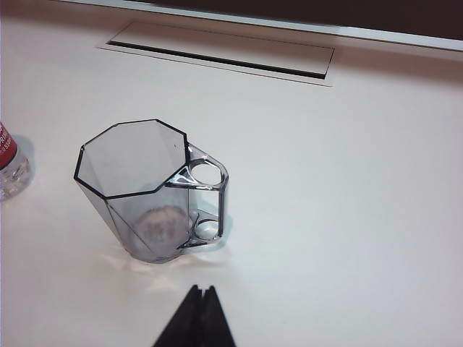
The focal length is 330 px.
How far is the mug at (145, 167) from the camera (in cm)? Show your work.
Physical size ≈ 12.1 cm
Opposite edges: (114, 125), (201, 245)
Size in the image = √((201 − 114)² + (245 − 125)²) = 148 px
Distance = focal length × physical size / size in the image = 330 × 12.1 / 148 = 27.0 cm
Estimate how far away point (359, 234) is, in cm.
30.1
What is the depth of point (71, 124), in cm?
42.0
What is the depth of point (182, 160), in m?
0.240
